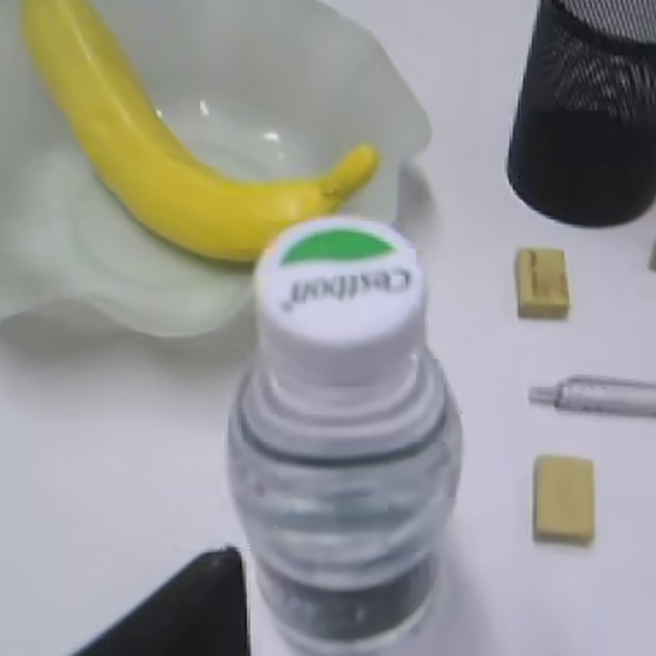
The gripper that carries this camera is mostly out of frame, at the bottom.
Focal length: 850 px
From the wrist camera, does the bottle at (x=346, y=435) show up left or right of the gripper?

left

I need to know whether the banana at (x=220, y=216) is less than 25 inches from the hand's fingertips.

yes

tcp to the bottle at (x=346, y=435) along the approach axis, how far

48 millimeters

